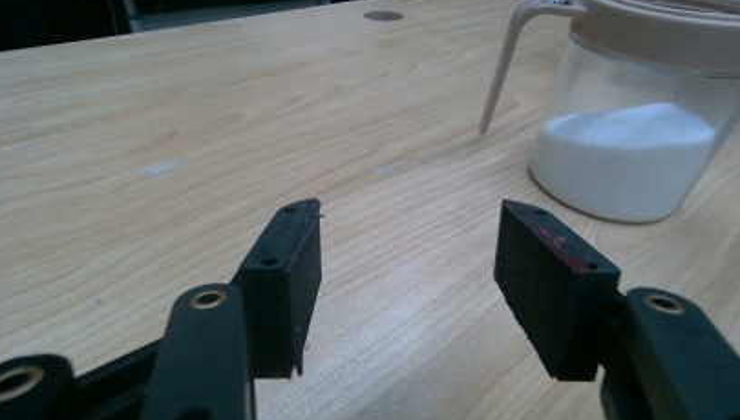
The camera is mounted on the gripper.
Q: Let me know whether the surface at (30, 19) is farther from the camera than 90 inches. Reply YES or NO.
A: NO
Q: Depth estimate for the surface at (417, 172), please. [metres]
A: 0.225 metres
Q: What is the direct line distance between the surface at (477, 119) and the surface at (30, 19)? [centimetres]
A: 148.0 centimetres
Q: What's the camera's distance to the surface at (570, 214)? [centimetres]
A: 19.9 centimetres
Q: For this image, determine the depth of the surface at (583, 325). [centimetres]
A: 7.0 centimetres
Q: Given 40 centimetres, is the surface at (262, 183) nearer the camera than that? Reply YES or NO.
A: YES
